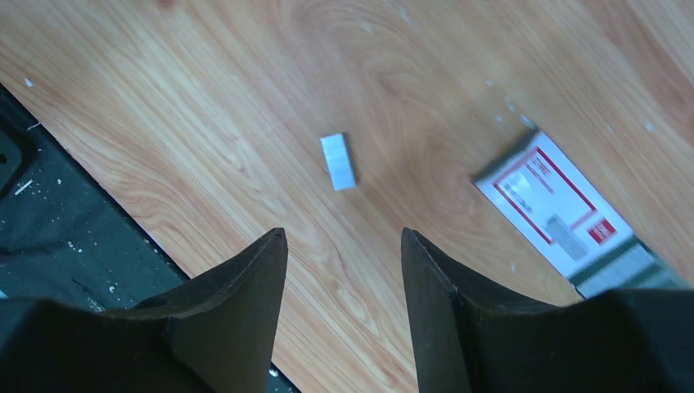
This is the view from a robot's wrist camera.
How long is a straight line from the fingertips to the red label located at 601,232? A rough figure will do.
About 13 centimetres
